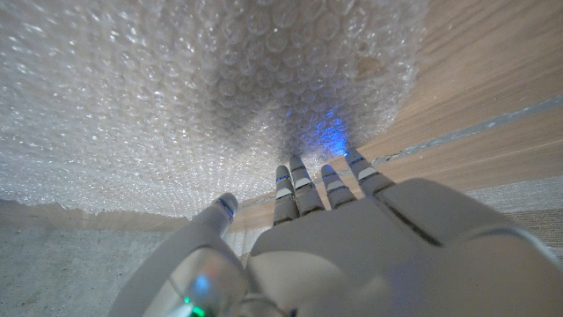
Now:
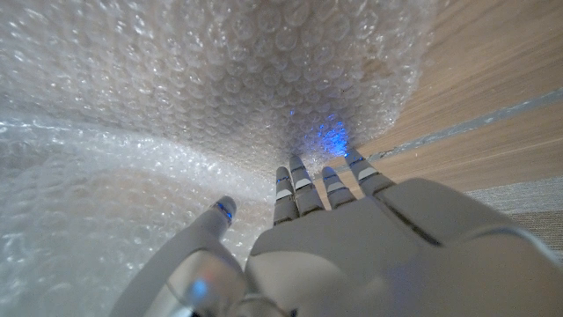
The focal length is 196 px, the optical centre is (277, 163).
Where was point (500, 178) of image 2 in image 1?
[504, 177]
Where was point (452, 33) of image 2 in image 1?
[455, 51]
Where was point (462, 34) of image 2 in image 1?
[464, 52]
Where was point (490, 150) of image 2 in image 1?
[493, 151]
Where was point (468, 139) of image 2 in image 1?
[471, 142]
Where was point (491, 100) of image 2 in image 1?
[492, 107]
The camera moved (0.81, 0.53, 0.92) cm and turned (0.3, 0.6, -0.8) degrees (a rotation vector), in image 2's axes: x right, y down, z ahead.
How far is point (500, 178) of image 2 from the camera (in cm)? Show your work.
Same point in image 1: (504, 177)
Lens distortion: small
With the camera's turn undone = (504, 177) rotated by (-0.3, -0.6, 0.8) degrees = (499, 181)
Shift in y = 181 - 178 = 3 px, too small to triangulate
Estimated depth ~ 27.7 cm
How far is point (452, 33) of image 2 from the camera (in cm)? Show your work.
Same point in image 1: (455, 51)
Lens distortion: small, but non-square pixels can throw off triangulation
Estimated depth ~ 9.2 cm
